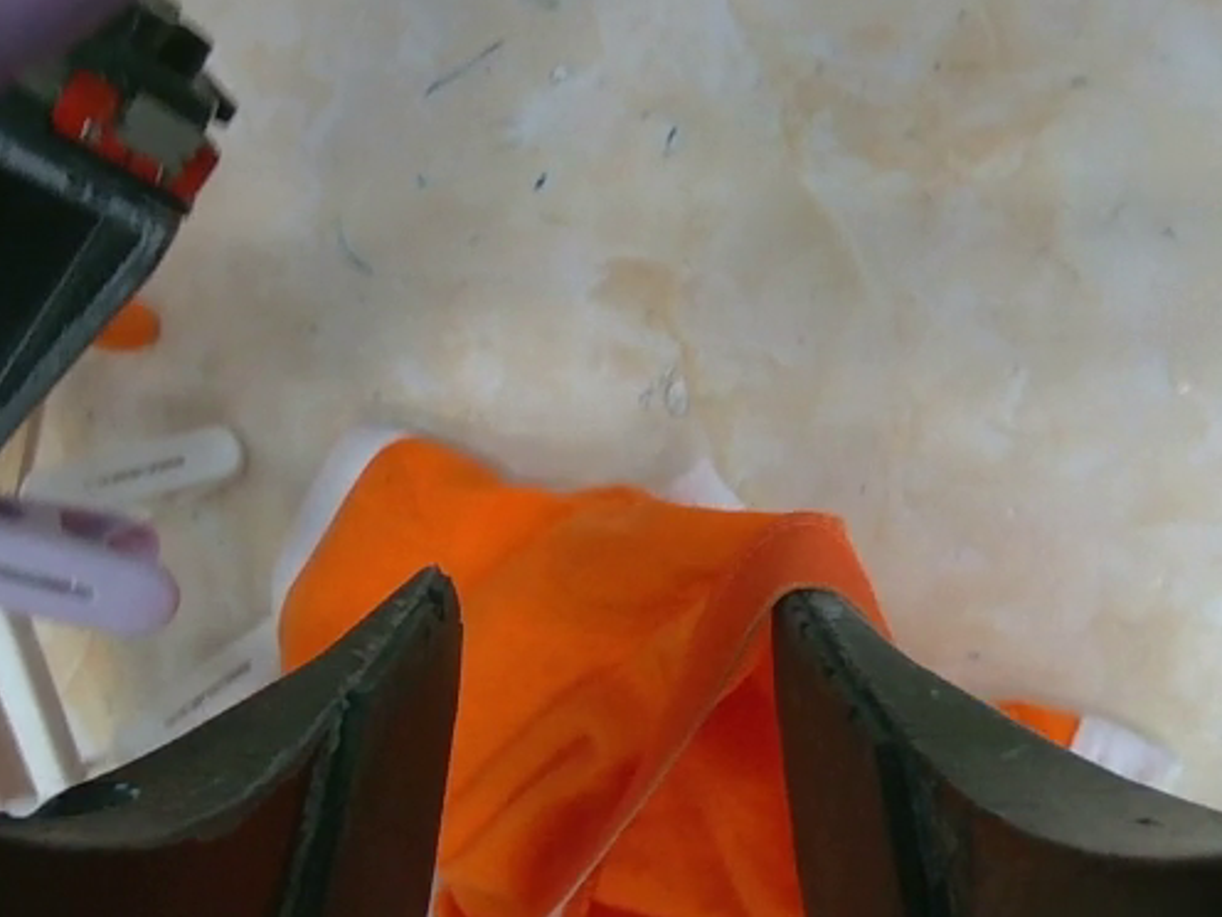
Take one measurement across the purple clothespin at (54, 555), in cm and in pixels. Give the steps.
Real span ≈ 1.9 cm
Edges: (42, 618), (65, 507)
Span in pixels = √((65 − 42)² + (618 − 507)²) = 113 px
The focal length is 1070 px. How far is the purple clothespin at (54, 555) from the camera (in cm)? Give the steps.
Depth = focal length × real span ÷ span in pixels = 1070 × 1.9 ÷ 113 = 18.0 cm
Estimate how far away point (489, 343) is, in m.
0.260
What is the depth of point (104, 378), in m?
0.321
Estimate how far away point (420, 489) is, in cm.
25.0
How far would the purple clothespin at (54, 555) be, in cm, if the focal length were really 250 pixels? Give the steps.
Depth = focal length × real span ÷ span in pixels = 250 × 1.9 ÷ 113 = 4.2 cm
